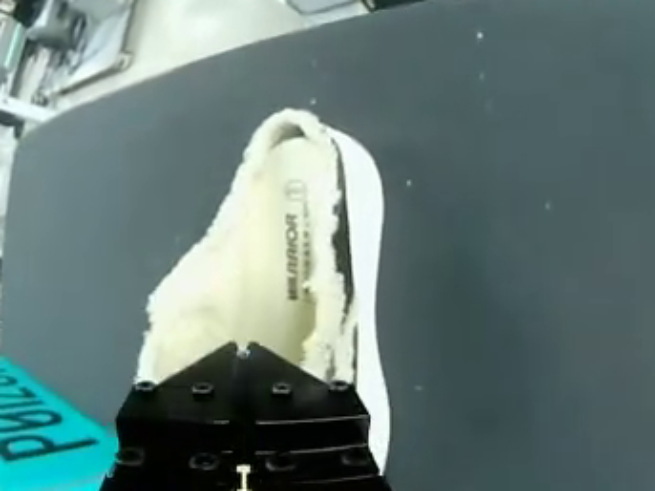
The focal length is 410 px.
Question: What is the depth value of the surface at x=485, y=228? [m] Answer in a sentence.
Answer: Its depth is about 0.218 meters.

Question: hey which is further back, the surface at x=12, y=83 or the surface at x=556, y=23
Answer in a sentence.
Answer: The surface at x=12, y=83 sits farther back.

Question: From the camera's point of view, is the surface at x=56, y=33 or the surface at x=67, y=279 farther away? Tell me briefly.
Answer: Probably the surface at x=56, y=33.

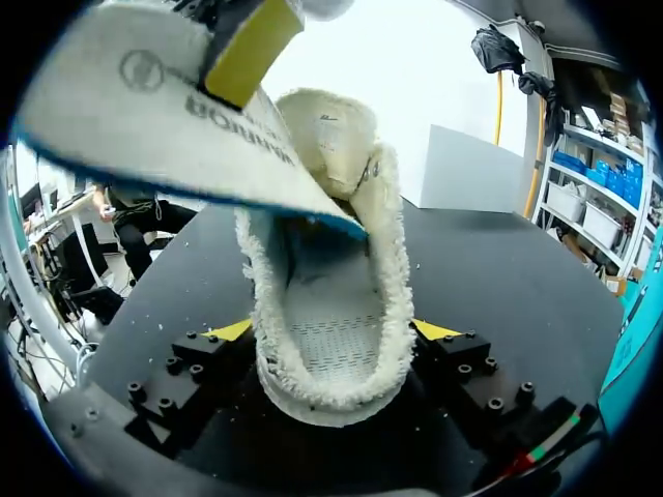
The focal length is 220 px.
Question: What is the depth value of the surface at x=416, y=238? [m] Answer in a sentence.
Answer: Its depth is about 0.244 meters.

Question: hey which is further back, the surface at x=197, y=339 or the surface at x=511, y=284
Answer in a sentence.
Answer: The surface at x=511, y=284 sits farther back.

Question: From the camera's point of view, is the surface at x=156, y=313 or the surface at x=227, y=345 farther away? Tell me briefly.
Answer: Probably the surface at x=156, y=313.

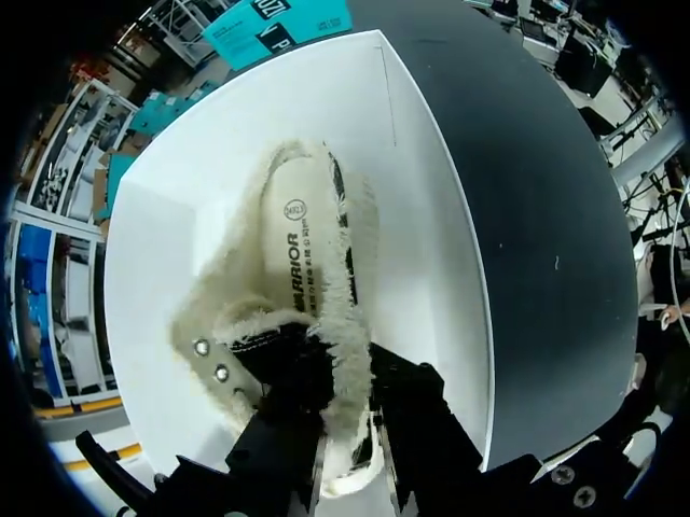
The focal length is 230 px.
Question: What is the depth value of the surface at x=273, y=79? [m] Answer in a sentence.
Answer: Its depth is about 0.110 meters.

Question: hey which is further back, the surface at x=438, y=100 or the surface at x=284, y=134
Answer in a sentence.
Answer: The surface at x=438, y=100 sits farther back.

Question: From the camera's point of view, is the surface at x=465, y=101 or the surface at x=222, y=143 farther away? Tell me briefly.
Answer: Probably the surface at x=465, y=101.

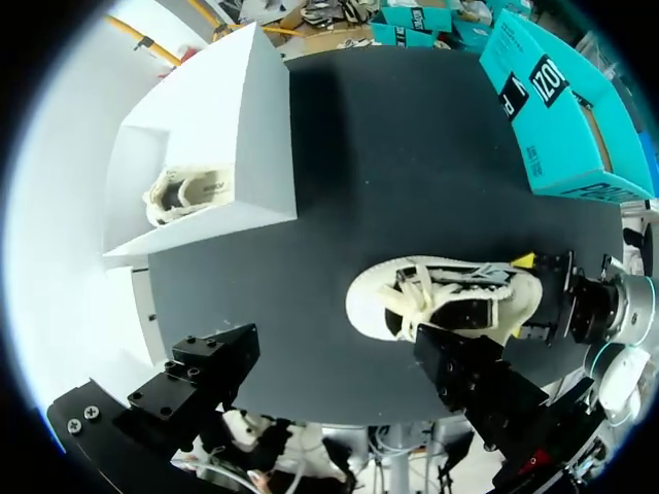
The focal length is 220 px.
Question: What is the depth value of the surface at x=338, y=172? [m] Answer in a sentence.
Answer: Its depth is about 0.281 meters.

